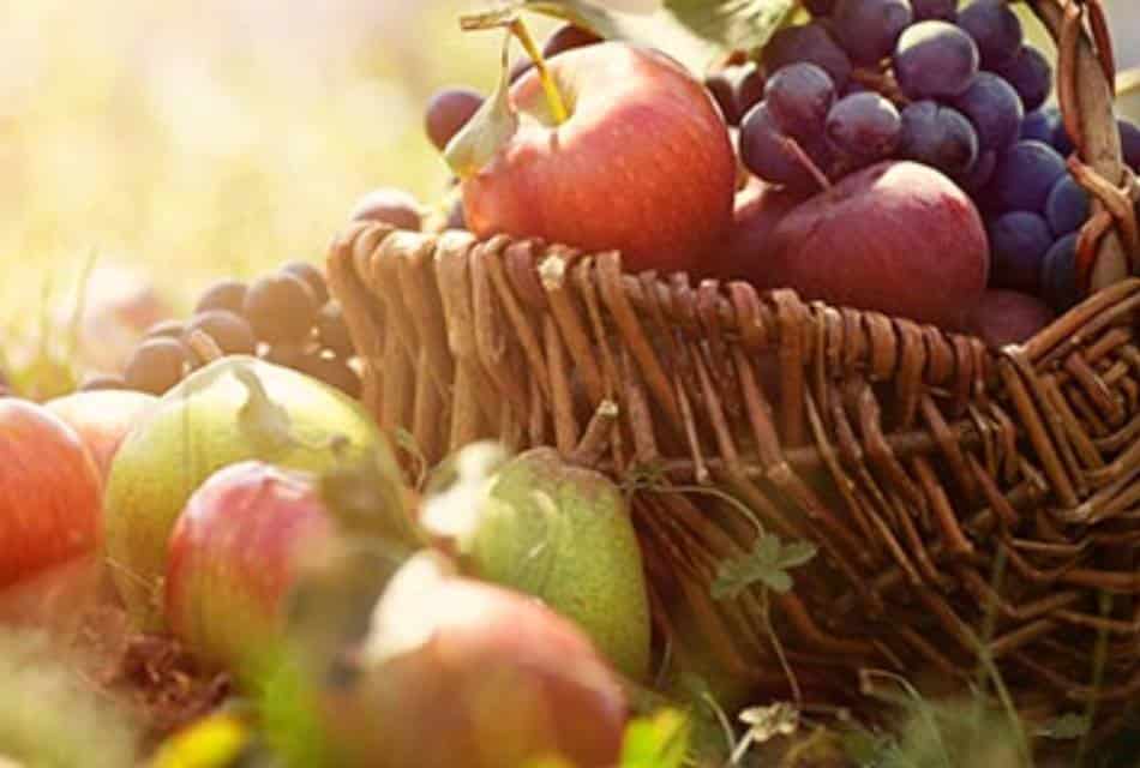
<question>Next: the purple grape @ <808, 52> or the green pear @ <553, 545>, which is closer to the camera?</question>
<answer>green pear</answer>
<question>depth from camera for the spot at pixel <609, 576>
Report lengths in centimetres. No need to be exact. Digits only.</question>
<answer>85</answer>
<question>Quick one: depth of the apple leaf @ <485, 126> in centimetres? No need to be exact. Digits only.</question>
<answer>92</answer>
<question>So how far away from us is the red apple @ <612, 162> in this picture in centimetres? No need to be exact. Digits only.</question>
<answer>91</answer>
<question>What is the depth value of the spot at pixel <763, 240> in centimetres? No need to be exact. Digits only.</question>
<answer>94</answer>
